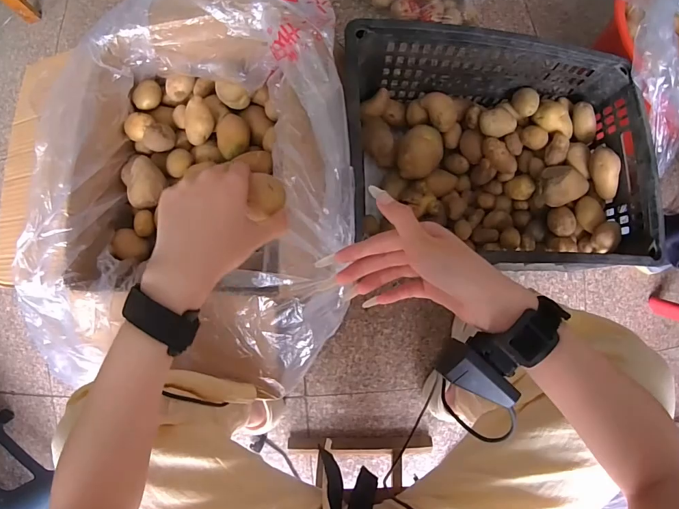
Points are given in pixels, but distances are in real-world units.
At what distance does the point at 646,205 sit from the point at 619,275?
32.1 cm

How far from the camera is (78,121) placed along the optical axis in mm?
486

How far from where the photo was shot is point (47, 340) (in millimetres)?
460

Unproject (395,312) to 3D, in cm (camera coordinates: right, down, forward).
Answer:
(10.7, 10.8, 78.3)

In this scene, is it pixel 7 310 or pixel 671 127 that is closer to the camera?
pixel 671 127

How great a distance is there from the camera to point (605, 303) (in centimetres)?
78.0

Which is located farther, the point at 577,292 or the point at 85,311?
the point at 577,292

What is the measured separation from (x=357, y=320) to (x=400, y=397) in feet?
0.567

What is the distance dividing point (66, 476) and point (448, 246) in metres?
0.324

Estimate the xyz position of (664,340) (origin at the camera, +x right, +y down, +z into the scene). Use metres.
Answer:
(0.790, 0.184, 0.777)

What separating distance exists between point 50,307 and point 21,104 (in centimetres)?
33.1

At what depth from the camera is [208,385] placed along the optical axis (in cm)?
45.8

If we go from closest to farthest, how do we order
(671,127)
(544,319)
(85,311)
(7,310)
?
(544,319), (85,311), (671,127), (7,310)

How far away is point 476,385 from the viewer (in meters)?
0.294

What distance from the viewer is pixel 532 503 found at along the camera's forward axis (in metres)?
0.335

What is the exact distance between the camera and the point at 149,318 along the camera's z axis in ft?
0.867

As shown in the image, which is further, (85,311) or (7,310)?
(7,310)

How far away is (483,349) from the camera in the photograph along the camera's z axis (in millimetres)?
293

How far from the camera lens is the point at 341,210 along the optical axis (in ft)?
1.585

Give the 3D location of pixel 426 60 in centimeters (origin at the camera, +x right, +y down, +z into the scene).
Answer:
(13.9, -30.6, 60.2)

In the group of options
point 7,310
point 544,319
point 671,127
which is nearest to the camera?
point 544,319

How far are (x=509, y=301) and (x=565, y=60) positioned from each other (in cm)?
49.7

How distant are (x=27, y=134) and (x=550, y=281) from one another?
96.3 cm
